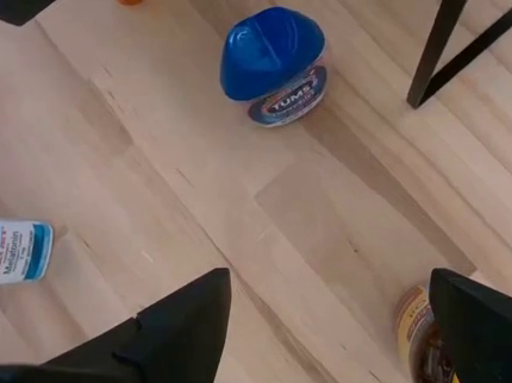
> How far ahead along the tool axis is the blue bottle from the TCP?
In the pointing direction, the distance still to close between the jaws and the blue bottle is 0.144 metres.
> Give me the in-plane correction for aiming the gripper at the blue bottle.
To face the blue bottle head-on, the hand should translate 0.025 metres to the left and 0.058 metres up.
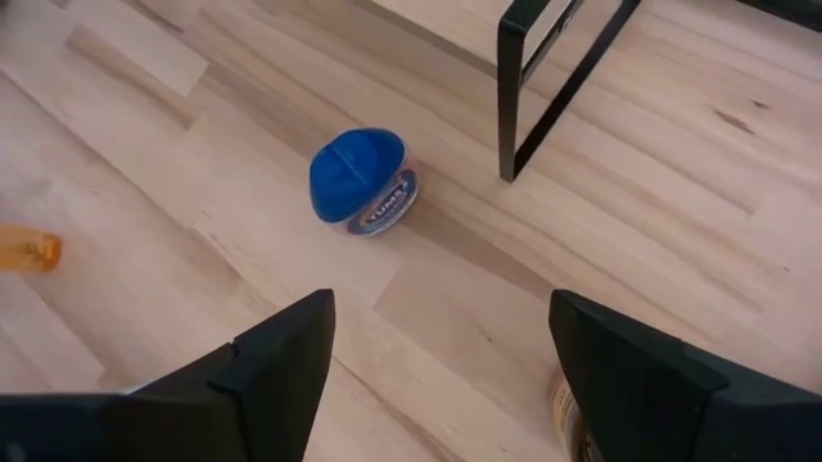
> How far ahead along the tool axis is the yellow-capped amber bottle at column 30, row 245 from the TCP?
In the pointing direction, the distance still to close between the jaws and the yellow-capped amber bottle at column 30, row 245 is 0.247 metres.
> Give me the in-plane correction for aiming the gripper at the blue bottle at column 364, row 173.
To face the blue bottle at column 364, row 173 head-on, the hand should translate 0.037 metres to the left and 0.002 metres up.
